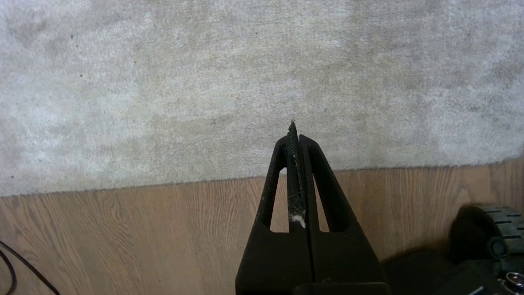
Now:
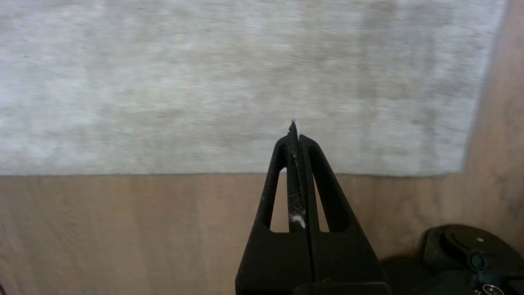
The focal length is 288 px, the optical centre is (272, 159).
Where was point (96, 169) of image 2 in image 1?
[149, 180]
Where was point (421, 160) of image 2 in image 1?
[481, 148]
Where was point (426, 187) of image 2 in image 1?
[484, 175]
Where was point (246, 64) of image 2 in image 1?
[296, 64]
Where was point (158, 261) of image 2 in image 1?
[212, 266]
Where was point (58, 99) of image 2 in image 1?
[111, 114]
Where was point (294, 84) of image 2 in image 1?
[345, 80]
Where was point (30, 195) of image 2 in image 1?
[87, 210]
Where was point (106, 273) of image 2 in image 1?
[161, 281]
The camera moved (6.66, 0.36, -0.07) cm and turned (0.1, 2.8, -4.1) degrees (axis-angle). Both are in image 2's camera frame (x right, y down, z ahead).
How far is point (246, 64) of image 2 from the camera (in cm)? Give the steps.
In image 1: (296, 64)
Lens distortion: small
Corrected for the turn = (296, 64) rotated by (-0.1, -2.8, 4.1) degrees = (289, 66)
Parallax in x = 289 - 246 = 43 px
Pixels from centre = 289 - 272 = 17 px
Depth = (focal length × move right - pixels from centre × move ahead) / parallax = (288 × 6.66 - 17 × (-0.07)) / 43 = (1918.08 - (-1.19)) / 43 = 1919.27 / 43 = 44.6 cm
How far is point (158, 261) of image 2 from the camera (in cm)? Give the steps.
In image 1: (212, 266)
Lens distortion: small
Corrected for the turn = (212, 266) rotated by (-0.1, -2.8, 4.1) degrees = (189, 263)
Parallax in x = 189 - 158 = 31 px
Pixels from centre = 189 - 272 = -83 px
Depth = (focal length × move right - pixels from centre × move ahead) / parallax = (288 × 6.66 - (-83) × (-0.07)) / 31 = (1918.08 - 5.81) / 31 = 1912.27 / 31 = 61.7 cm
